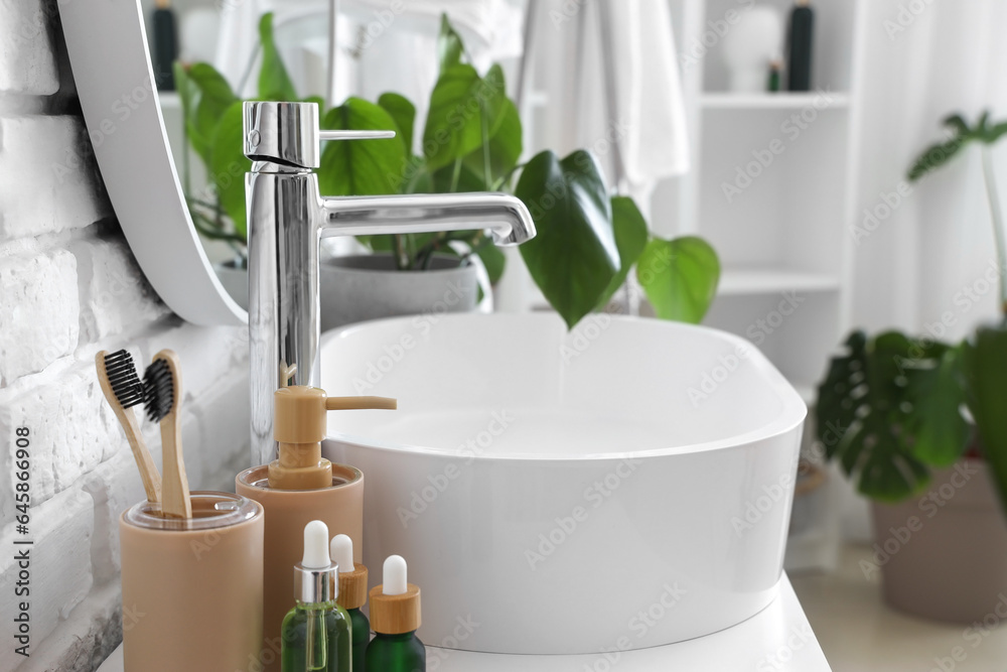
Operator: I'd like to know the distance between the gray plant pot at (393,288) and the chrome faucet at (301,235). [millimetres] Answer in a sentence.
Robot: The gray plant pot at (393,288) and the chrome faucet at (301,235) sit about 407 mm from each other.
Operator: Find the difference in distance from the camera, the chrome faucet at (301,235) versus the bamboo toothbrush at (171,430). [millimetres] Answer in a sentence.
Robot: With the bamboo toothbrush at (171,430) set to zero depth, the chrome faucet at (301,235) sits at 168 mm.
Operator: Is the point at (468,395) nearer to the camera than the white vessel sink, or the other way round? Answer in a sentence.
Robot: Comparing the white vessel sink with the point at (468,395), the nearer to the camera is the white vessel sink.
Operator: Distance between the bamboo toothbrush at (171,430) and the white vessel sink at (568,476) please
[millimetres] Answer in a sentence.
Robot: A string stretched from the bamboo toothbrush at (171,430) to the white vessel sink at (568,476) would measure 246 mm.
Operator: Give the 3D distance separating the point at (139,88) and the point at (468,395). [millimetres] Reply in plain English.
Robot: Straight-line distance, the point at (139,88) to the point at (468,395): 511 mm.
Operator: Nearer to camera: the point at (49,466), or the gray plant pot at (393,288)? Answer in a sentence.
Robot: Comparing the point at (49,466) and the gray plant pot at (393,288), the smaller distance from the camera belongs to the point at (49,466).
